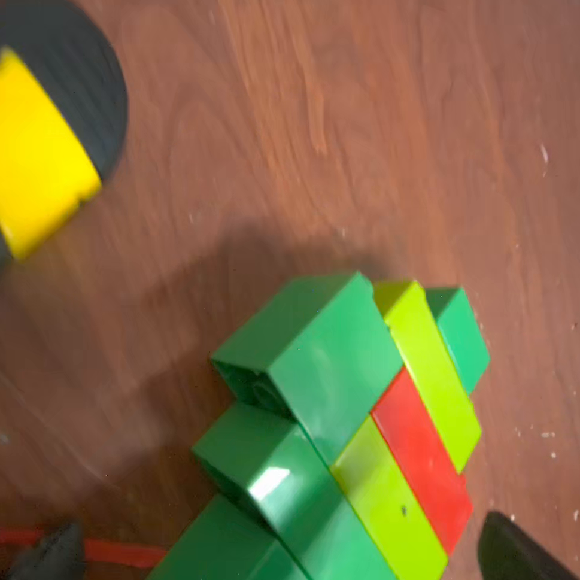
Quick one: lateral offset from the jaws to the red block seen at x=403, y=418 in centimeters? right: 3.3 cm
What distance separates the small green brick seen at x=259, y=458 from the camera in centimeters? 9.2 cm
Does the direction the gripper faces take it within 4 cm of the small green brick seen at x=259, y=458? yes
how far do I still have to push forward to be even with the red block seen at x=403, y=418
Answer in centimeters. 2.4 cm
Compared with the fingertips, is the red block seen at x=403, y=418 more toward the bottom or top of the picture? top
